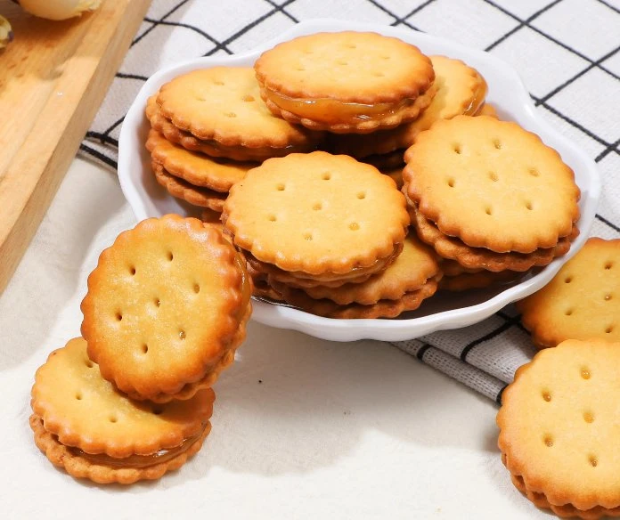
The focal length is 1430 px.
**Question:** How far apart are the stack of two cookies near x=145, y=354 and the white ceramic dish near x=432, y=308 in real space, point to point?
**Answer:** My estimate is 8.7 cm.

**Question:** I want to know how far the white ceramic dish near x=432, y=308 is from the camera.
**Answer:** Estimated at 41.7 cm.

